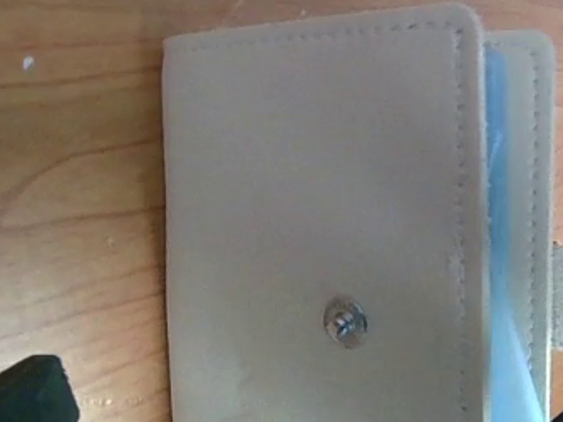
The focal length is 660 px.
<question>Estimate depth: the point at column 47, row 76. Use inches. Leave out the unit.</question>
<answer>5.0</answer>
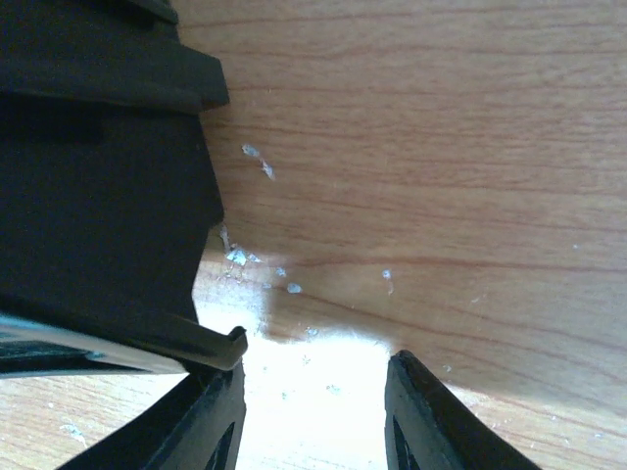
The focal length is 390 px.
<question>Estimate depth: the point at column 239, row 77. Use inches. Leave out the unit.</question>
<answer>3.5</answer>
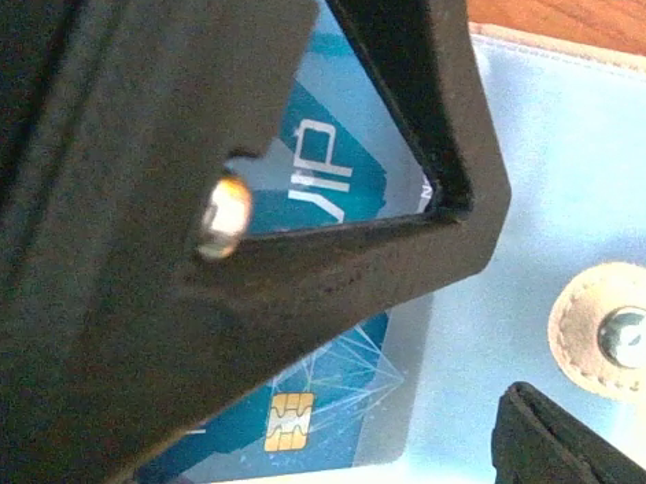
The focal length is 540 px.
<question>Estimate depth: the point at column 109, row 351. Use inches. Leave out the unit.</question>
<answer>1.2</answer>
